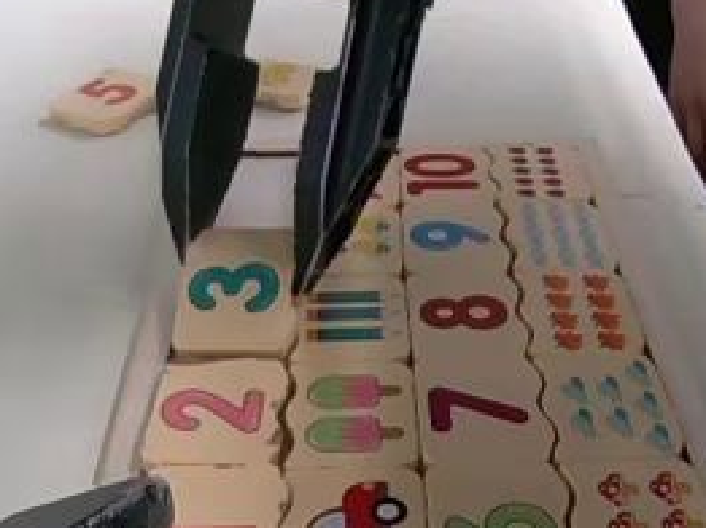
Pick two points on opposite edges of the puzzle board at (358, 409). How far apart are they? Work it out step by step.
True span ≈ 13.4 cm
Edge pixels: (114, 420), (696, 395)
Apparent span = √((696 - 114)² + (420 - 395)²) = 583 px
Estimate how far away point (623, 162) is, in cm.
34.5
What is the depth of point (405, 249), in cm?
28.9
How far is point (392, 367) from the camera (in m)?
0.250
